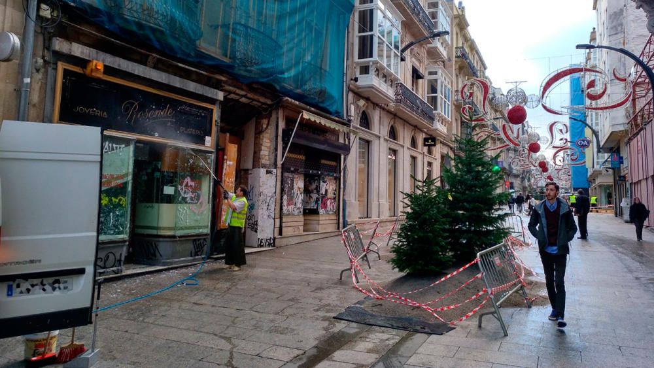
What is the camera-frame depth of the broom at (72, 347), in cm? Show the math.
Opposite edges: (55, 360), (84, 344)
Physical size across the line of sight ≈ 31.7 cm
Size in pixels = √((84 - 55)² + (360 - 344)²) = 33 px
Focal length ≈ 430 px
Depth = focal length × physical size / size in pixels = 430 × 31.7 / 33 = 413.1 cm
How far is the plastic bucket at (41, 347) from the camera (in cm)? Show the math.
Opposite edges: (24, 347), (57, 342)
Physical size across the line of sight ≈ 32.0 cm
Size in pixels = √((57 - 24)² + (347 - 342)²) = 33 px
Depth = focal length × physical size / size in pixels = 430 × 32.0 / 33 = 417.0 cm
